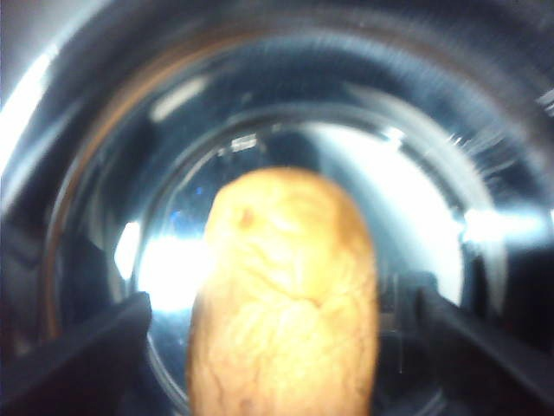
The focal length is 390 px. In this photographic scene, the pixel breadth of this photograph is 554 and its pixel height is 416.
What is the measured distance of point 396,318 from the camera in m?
0.15

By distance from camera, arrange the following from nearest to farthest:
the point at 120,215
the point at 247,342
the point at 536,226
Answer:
1. the point at 247,342
2. the point at 536,226
3. the point at 120,215

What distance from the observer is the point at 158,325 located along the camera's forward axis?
0.16m

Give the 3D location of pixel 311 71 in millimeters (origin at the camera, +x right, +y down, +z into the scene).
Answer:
(9, -46, 134)

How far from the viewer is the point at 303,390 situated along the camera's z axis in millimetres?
88

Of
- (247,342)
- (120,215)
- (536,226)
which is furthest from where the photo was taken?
(120,215)

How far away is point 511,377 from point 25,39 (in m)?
0.14

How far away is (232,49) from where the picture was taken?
0.13 meters

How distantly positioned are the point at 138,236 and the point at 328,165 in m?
0.08

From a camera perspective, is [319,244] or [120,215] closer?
[319,244]

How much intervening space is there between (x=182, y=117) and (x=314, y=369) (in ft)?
0.32

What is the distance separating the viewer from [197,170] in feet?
0.52

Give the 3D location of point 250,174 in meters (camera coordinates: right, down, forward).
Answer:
(-0.009, -0.009, 0.107)

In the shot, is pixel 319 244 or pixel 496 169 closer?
pixel 319 244

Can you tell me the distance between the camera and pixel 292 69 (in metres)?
0.13

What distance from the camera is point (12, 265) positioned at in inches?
5.04

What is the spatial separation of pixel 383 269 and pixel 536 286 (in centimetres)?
4.9

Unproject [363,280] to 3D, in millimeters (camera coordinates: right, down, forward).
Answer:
(20, 18, 97)

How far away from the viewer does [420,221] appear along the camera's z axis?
0.15 metres

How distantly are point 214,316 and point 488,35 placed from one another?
96mm

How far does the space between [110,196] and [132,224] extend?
15 millimetres

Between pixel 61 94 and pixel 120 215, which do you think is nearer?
pixel 61 94

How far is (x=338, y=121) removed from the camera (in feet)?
0.49
